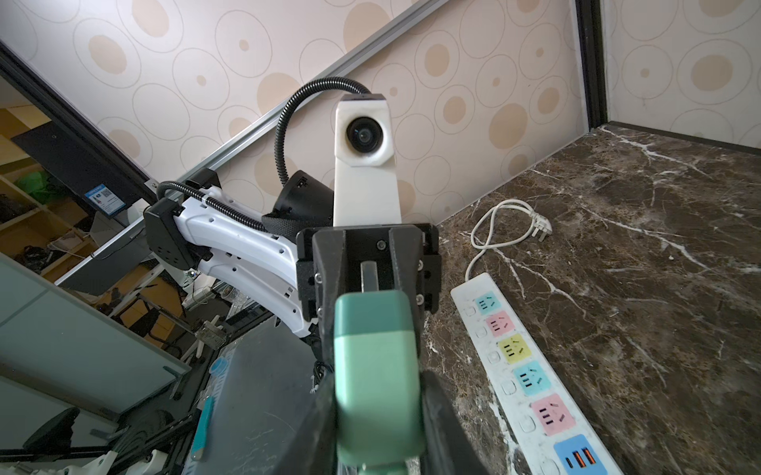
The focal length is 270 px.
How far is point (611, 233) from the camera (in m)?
0.456
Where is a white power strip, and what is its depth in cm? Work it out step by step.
Location: (524, 371)
Edge pixels: (501, 405), (553, 371)
Apparent size = √((553 − 501)² + (405 − 371)²) = 62 px
Actual size ≈ 7.7 cm
Distance = focal length × actual size / apparent size = 270 × 7.7 / 62 = 33.5 cm
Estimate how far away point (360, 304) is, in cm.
9.1
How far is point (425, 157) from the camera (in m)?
0.692
